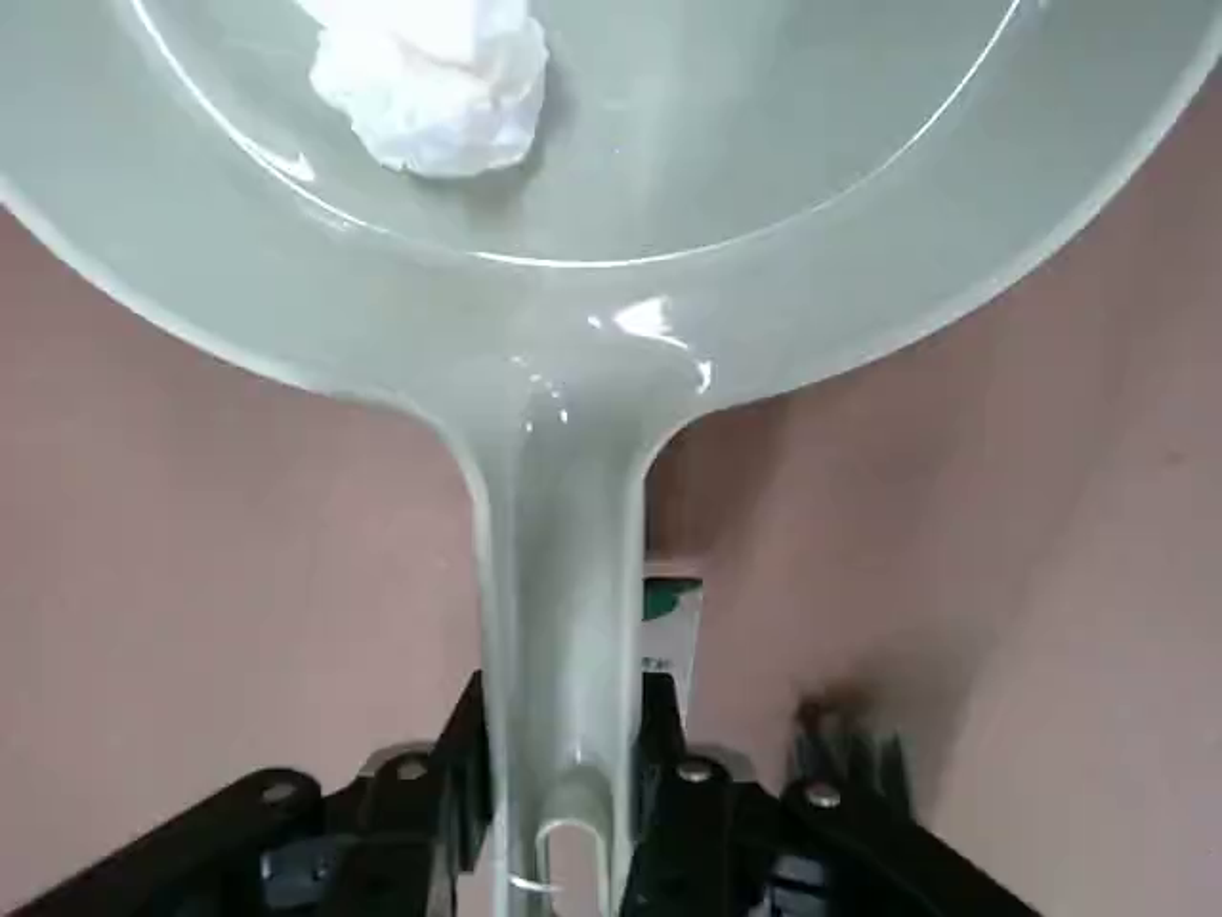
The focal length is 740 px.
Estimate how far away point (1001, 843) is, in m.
0.254
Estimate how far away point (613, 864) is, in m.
0.135
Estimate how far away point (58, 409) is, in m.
0.199
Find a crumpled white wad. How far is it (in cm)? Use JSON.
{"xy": [436, 79], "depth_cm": 15.8}
